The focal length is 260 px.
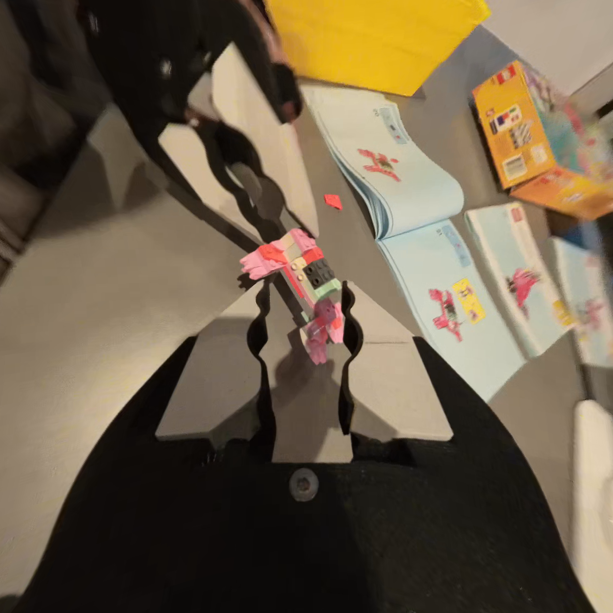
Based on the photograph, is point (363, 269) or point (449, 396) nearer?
point (449, 396)

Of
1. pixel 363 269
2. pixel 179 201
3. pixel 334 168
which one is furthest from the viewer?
pixel 334 168

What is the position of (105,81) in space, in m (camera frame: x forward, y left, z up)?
(0.143, 0.112, 0.125)

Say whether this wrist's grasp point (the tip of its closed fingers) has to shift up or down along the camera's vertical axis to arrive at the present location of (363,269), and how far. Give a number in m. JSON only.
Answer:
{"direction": "up", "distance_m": 0.022}

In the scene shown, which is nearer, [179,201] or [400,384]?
[400,384]

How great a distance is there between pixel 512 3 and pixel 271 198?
3.238 meters

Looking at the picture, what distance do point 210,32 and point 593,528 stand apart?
524 mm

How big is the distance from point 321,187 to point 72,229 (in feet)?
0.651

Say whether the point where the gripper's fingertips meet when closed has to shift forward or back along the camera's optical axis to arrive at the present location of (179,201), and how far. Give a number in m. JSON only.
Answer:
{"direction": "forward", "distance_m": 0.041}

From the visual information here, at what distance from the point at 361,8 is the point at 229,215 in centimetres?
23.5

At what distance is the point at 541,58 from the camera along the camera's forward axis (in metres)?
2.232

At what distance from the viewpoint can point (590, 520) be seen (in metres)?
0.272

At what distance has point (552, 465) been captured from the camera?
0.278 m

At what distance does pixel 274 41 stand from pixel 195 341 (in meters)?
0.196

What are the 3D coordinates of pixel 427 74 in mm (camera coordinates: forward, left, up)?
(326, -153, 294)

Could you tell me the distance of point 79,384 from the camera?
143 millimetres

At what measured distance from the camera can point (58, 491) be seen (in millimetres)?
128

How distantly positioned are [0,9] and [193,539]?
0.238 meters

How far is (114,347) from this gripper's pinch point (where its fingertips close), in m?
0.120

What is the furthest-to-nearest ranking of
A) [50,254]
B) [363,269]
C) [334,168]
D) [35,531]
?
[334,168] → [363,269] → [50,254] → [35,531]

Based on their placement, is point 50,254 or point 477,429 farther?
point 50,254

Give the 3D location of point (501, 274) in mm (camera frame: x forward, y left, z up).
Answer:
(328, -248, 41)

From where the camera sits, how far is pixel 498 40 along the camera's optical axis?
569mm

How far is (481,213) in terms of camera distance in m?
0.343

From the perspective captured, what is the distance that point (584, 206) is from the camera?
43.9 cm

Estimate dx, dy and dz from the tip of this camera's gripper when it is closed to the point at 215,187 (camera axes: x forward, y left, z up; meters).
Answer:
(0.009, 0.057, 0.061)

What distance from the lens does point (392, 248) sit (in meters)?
0.265
